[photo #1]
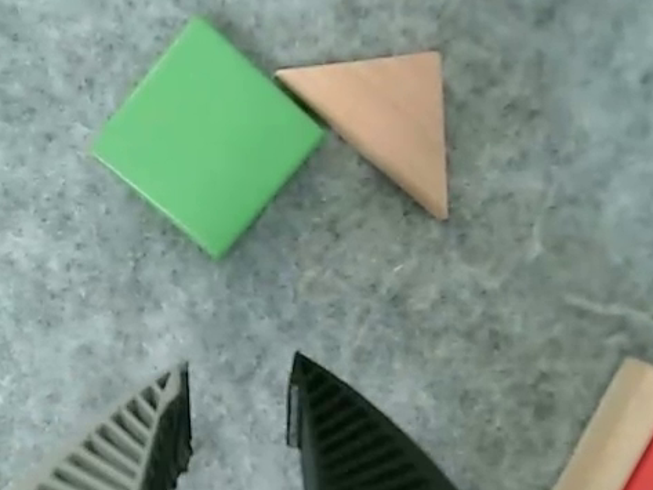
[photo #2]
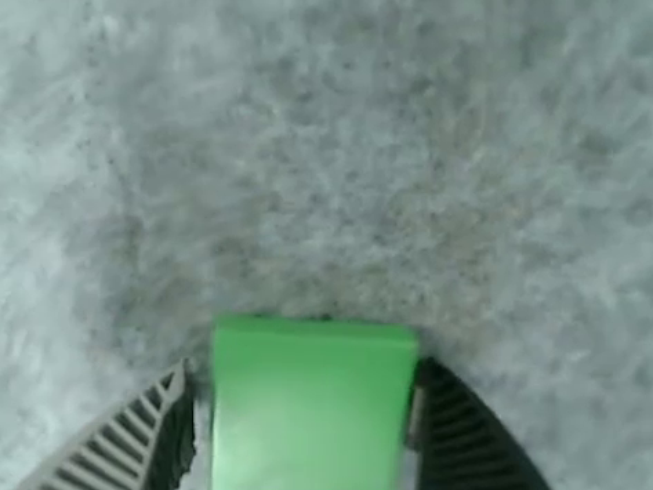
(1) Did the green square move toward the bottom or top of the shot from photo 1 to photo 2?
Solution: bottom
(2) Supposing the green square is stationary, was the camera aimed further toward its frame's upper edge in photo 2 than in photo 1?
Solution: yes
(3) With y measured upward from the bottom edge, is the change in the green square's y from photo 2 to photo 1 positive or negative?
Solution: positive
